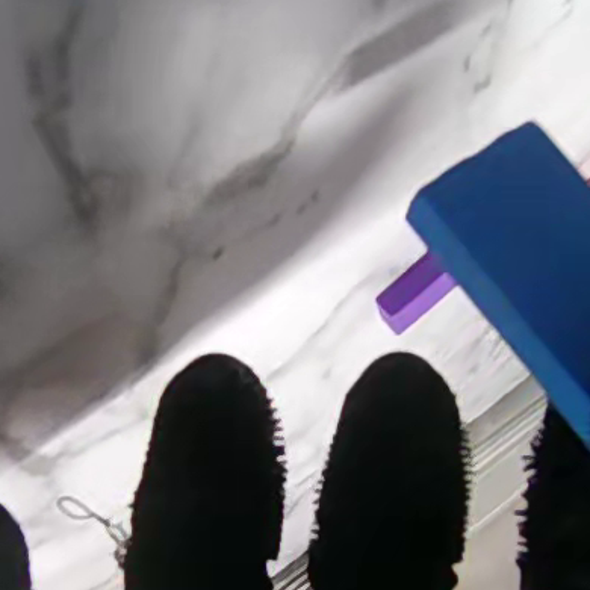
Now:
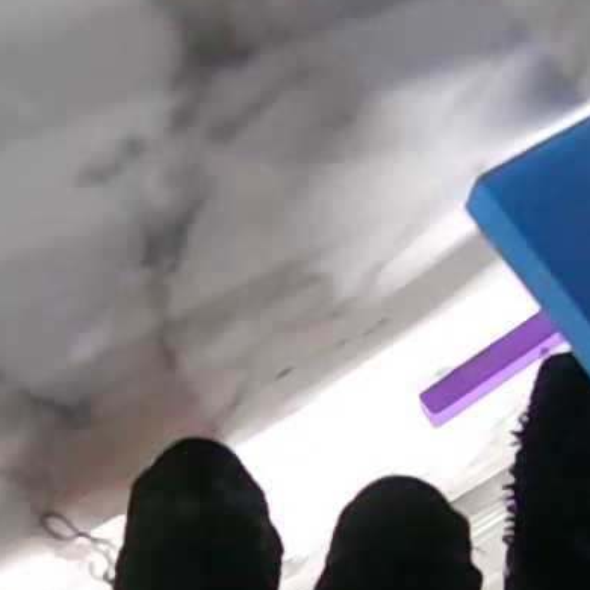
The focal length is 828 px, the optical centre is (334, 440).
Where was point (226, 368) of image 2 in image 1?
[153, 241]
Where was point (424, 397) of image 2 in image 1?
[379, 299]
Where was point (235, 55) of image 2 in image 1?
out of view
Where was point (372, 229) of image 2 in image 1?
[277, 70]
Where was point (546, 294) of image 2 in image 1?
moved
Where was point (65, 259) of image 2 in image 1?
out of view
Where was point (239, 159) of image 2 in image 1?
out of view
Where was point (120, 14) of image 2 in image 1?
out of view
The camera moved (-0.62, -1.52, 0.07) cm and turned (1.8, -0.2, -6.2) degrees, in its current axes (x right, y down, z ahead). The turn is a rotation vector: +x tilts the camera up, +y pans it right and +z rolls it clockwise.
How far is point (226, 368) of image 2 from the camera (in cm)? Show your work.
Same point in image 1: (153, 241)
Lens distortion: small
Corrected for the turn = (153, 241) rotated by (-1.8, 0.2, 6.2) degrees = (178, 250)
Disparity in y = 250 - 368 = -118 px
Pixels from centre = 250 - 440 = -190 px
Depth = (focal length * move down - pixels from centre * move ahead) / disparity = (828 * (-1.52) - (-190) * 0.07) / (-118) = (-1258.56 - (-13.3)) / (-118) = -1245.26 / (-118) = 10.6 cm
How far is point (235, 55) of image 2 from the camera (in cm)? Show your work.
Same point in image 1: out of view, so can't triangulate
Estimated depth ~ 5.6 cm
